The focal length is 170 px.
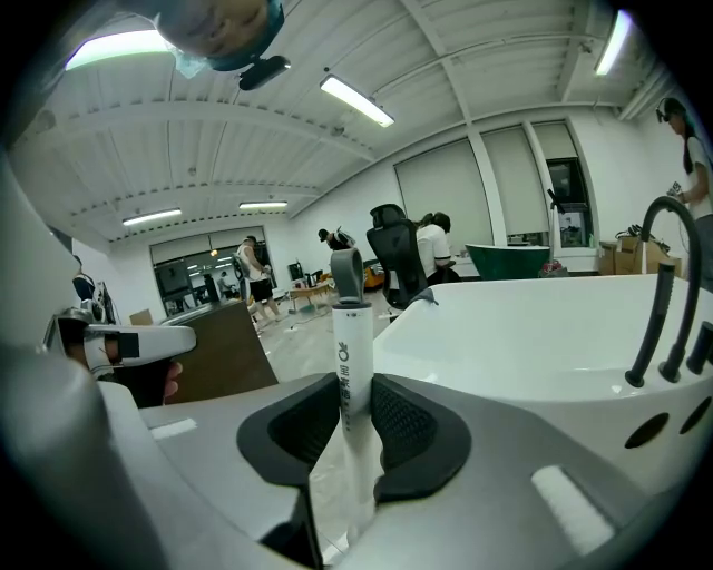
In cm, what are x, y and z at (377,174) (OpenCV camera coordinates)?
(42.6, -246.0, 320.6)

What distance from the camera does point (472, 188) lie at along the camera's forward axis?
230.0 centimetres

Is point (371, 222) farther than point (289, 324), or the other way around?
point (371, 222)

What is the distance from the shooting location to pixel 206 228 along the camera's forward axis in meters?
3.48

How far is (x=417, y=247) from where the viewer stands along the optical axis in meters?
1.11

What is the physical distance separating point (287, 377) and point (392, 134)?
3839mm

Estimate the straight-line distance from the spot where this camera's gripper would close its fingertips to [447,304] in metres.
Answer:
0.76

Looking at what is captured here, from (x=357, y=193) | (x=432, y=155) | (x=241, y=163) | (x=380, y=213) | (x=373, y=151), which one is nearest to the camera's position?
(x=380, y=213)

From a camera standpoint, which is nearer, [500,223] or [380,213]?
[380,213]

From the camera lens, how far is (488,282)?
27.15 inches

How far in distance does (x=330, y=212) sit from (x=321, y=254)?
1288 mm

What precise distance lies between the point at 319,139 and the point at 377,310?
104.05 inches

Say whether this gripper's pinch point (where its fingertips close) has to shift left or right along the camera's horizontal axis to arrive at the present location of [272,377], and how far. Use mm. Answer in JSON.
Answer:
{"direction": "left", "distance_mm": 391}

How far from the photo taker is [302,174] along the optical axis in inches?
124.08

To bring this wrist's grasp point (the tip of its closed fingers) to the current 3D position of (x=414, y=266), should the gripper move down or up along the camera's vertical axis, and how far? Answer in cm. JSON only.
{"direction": "up", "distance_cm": 20.8}

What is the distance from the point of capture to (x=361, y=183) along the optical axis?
349.2 centimetres

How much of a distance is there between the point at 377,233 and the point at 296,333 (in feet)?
5.31

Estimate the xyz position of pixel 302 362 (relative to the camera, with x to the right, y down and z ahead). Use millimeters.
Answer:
(-491, 667, 1391)

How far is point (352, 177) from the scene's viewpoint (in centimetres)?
358.2

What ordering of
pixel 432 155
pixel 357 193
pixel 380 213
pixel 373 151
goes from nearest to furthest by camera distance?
pixel 380 213 → pixel 432 155 → pixel 373 151 → pixel 357 193

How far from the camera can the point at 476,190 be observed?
2.28m

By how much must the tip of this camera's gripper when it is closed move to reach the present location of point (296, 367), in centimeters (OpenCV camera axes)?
(-51.3, 63.6, 121.2)

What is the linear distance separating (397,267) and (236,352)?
112.7cm

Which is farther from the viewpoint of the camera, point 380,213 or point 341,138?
point 341,138

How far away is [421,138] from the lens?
2.25 m

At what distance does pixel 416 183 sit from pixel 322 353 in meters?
3.33

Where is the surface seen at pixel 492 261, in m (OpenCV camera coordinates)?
(1.759, -0.349, 1.818)
